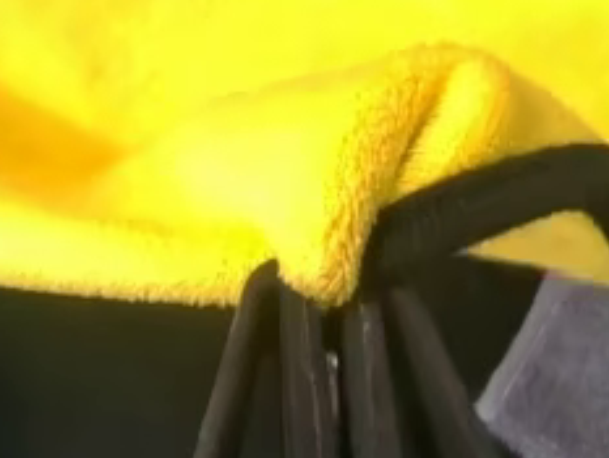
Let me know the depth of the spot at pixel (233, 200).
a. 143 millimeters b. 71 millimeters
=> a. 143 millimeters
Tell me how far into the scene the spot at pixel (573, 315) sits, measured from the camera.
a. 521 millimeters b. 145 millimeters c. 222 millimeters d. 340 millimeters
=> c. 222 millimeters
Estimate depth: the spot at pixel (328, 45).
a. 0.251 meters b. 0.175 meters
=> a. 0.251 meters
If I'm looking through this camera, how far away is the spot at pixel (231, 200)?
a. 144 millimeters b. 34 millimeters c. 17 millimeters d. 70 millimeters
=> a. 144 millimeters
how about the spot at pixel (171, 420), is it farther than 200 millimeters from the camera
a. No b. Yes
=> b. Yes
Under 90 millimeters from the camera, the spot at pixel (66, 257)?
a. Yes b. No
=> b. No
